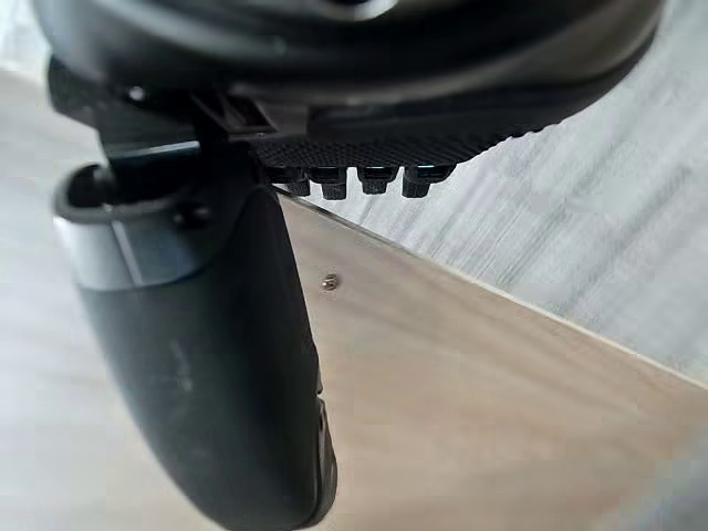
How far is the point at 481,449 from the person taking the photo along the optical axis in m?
0.303

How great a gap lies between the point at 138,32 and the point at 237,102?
0.014m

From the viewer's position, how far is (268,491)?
72 mm

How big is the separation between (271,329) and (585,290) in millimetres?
747

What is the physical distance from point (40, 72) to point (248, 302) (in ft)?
0.580

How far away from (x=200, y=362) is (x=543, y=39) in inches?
2.70

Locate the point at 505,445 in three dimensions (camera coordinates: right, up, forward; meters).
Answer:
(0.137, -0.167, 0.313)

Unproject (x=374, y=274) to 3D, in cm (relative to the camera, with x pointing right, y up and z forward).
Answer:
(0.9, -0.4, 20.3)

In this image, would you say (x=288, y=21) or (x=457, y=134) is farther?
(x=457, y=134)

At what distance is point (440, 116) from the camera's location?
2.11 inches

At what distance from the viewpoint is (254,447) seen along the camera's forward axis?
0.065 m

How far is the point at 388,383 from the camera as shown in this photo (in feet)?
0.777

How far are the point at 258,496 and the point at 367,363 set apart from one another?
6.08 inches

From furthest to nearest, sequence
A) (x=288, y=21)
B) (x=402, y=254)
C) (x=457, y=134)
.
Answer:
(x=402, y=254) → (x=457, y=134) → (x=288, y=21)

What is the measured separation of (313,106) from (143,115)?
2.4 cm

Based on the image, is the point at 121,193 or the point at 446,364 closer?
the point at 121,193

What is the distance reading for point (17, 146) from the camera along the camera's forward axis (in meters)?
0.131

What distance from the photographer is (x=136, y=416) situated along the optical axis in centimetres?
6.2

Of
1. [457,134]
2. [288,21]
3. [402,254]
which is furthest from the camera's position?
[402,254]

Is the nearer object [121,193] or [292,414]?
[121,193]

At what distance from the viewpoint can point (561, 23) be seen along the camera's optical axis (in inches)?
1.65

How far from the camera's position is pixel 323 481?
0.087 meters

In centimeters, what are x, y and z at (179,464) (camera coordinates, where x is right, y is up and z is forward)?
(-3.6, -3.9, 6.6)
